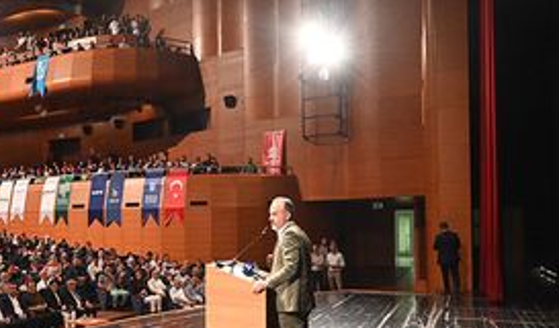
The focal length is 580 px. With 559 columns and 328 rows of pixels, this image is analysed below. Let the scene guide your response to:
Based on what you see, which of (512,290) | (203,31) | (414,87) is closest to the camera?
(512,290)

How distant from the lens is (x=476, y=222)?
11.8 metres

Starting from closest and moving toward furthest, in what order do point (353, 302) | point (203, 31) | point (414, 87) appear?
1. point (353, 302)
2. point (414, 87)
3. point (203, 31)

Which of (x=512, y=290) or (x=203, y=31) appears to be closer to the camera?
(x=512, y=290)

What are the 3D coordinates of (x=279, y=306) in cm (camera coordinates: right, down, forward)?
(-2, 85, 346)

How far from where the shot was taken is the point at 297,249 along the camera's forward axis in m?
3.42

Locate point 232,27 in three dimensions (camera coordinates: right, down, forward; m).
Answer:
(-1.36, -3.55, 15.72)

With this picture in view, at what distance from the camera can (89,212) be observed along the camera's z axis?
43.2ft

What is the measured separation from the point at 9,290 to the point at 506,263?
438 inches

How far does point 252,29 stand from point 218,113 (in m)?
2.26

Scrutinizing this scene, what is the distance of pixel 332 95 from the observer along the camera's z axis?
13.8m

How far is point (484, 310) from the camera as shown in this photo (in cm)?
837

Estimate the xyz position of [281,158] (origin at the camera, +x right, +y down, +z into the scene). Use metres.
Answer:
(-0.06, -0.09, 14.08)

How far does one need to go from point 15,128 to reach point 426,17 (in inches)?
531

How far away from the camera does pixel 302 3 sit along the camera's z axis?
1468cm

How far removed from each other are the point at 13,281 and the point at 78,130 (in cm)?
1201

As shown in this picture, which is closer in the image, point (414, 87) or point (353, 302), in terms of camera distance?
point (353, 302)

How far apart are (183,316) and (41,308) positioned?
1853 mm

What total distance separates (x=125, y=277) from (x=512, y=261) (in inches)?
354

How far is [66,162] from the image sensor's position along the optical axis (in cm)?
1754

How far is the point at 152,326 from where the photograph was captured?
6427mm

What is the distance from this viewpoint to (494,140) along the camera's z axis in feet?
32.1

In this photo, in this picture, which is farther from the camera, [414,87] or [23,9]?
[23,9]
